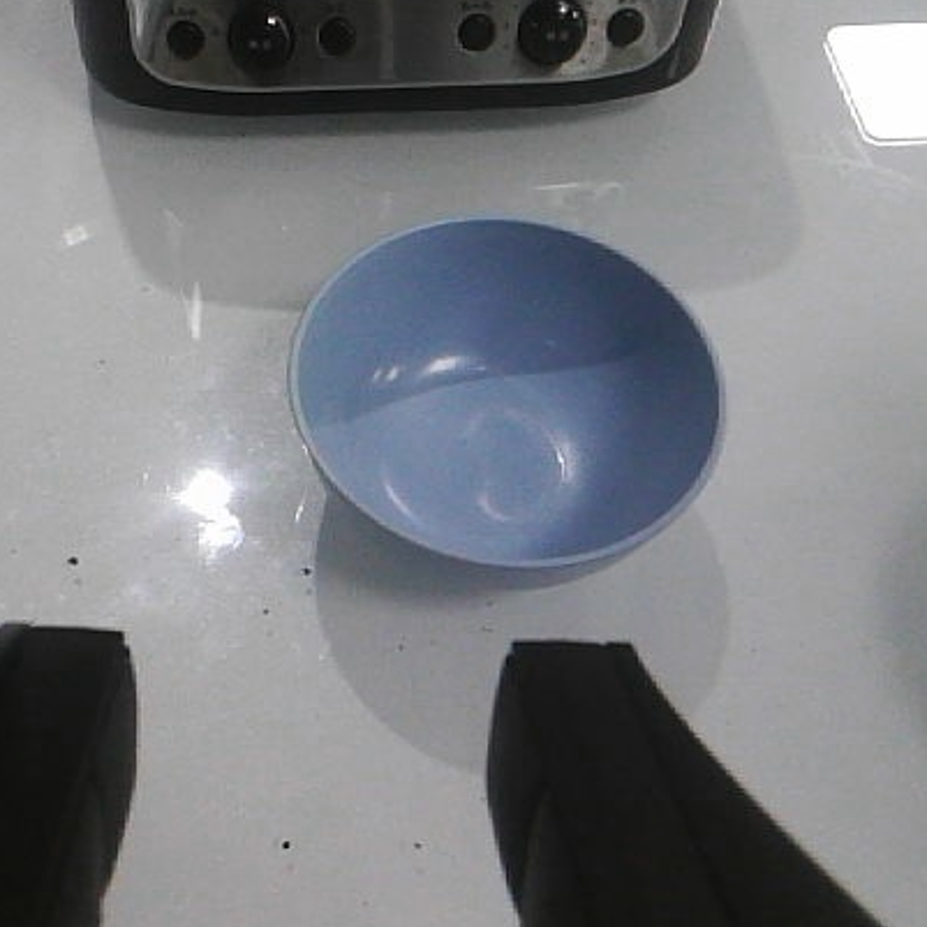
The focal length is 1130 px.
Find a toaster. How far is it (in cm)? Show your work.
Pixel: (250, 31)
Edge pixels: (79, 31), (708, 31)
Size in the image = 708 - 79 = 629 px
Actual size ≈ 25.2 cm
Depth = focal length * actual size / size in the image = 1130 * 25.2 / 629 = 45.3 cm
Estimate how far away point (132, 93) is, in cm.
47.1
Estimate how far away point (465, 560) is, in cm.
31.5
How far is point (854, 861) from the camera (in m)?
0.328
